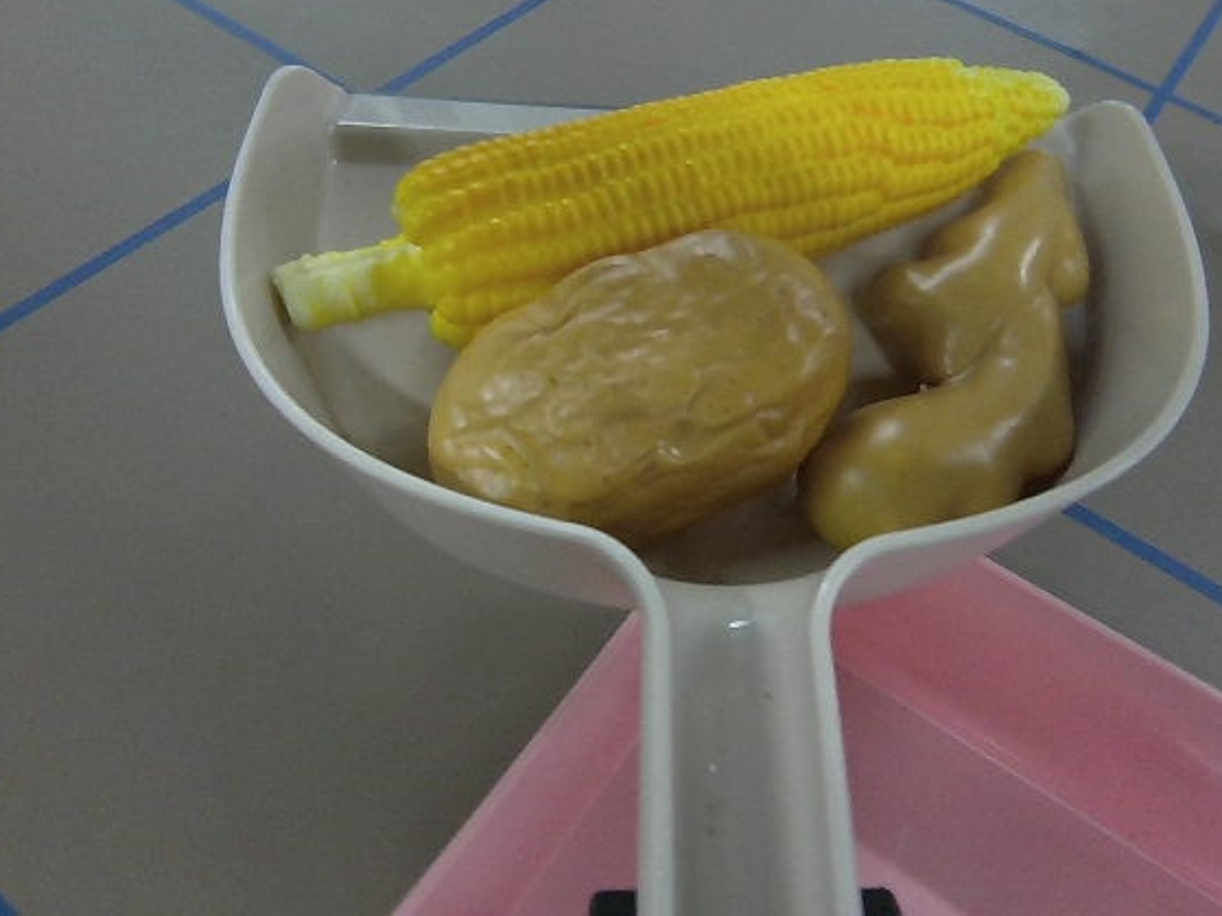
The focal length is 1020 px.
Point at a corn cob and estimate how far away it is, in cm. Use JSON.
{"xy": [816, 160], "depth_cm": 23.1}
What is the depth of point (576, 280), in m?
0.207
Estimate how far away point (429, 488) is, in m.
0.166
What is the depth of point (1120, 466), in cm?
18.7
